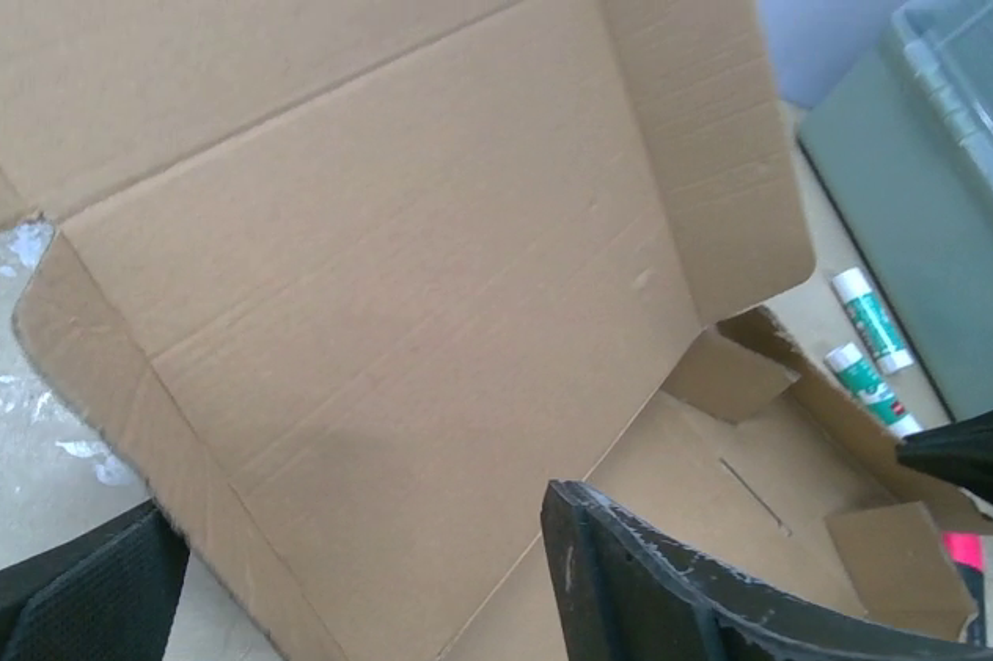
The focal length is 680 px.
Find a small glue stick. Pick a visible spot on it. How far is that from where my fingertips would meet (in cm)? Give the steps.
Where the fingertips would meet: pixel (377, 493), depth ≈ 14.8 cm
Small glue stick: pixel (872, 322), depth ≈ 48.6 cm
Forward = object depth - fingertip depth = 48.6 - 14.8 = 33.8 cm
Right of the fingertips ≈ 34.2 cm
Down from the fingertips ≈ -6.8 cm
Distance = √(forward² + right² + down²) = √(33.8² + 34.2² + (-6.8)²) = 48.6 cm
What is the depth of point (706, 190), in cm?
32.3
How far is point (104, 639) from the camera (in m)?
0.109
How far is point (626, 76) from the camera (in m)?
0.310
